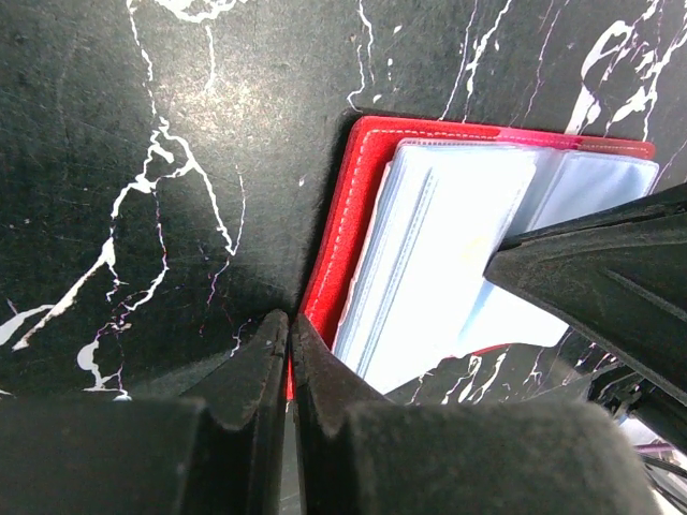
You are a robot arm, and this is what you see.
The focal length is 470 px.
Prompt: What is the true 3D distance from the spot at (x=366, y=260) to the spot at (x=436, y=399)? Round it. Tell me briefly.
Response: Around 13 centimetres, point to point.

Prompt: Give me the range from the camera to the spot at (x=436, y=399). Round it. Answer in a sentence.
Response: The camera is 24 centimetres from the spot at (x=436, y=399).

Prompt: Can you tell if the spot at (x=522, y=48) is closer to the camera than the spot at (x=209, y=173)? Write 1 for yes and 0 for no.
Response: 0

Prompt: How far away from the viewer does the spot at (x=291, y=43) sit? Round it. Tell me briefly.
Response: Depth: 10 centimetres.

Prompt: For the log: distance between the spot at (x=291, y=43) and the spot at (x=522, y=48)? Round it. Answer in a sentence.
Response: My estimate is 8 centimetres.

